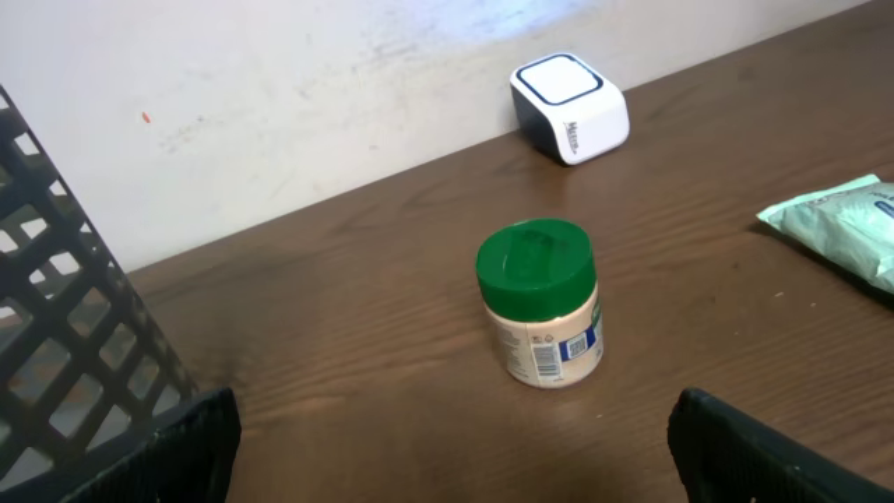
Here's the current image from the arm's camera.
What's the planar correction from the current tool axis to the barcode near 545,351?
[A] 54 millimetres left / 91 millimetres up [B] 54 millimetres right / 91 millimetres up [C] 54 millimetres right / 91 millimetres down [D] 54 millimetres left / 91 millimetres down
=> C
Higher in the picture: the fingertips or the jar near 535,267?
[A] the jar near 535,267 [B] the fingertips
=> A
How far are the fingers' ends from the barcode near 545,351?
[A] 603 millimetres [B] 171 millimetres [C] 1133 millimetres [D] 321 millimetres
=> B
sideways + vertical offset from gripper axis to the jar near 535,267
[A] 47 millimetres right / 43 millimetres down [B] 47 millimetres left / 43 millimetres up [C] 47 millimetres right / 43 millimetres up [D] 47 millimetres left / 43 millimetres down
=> A
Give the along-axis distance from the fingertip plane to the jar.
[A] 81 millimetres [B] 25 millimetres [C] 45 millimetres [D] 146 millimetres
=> D
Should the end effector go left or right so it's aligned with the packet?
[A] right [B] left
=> A
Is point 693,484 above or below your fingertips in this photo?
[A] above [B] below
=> B
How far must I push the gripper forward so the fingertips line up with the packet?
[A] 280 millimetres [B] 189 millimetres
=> B
